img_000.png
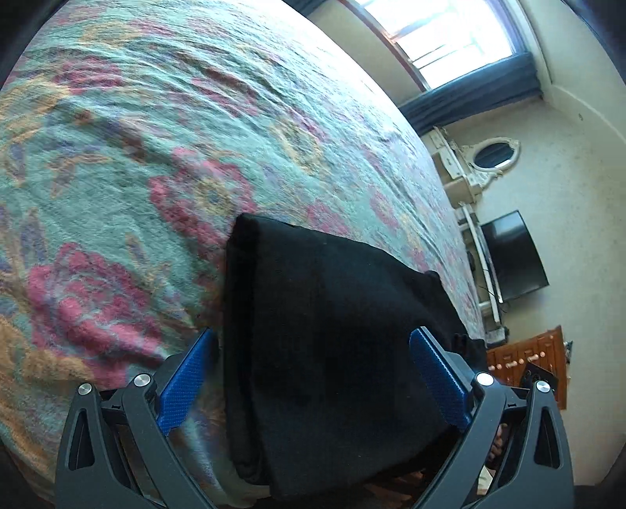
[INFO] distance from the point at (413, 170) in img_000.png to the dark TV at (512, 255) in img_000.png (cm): 176.6
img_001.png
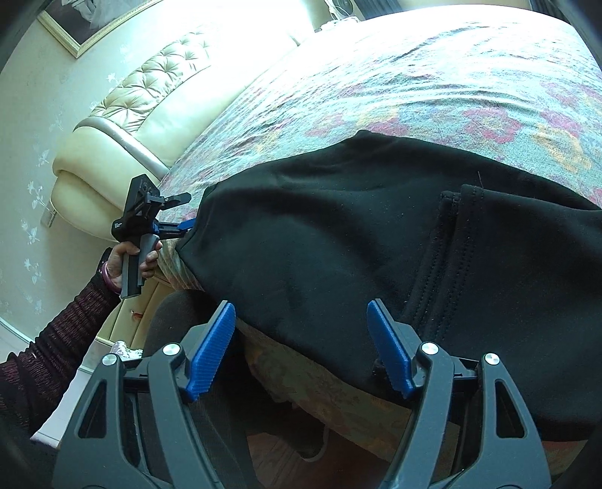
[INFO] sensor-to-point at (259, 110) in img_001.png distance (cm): 65.0
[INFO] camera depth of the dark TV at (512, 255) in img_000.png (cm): 161.4
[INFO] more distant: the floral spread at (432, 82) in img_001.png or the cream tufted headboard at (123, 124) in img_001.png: cream tufted headboard
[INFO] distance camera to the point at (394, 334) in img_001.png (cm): 8.3
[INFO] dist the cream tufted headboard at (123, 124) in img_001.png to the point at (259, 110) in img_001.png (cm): 67.7
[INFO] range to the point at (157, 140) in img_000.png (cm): 10.7
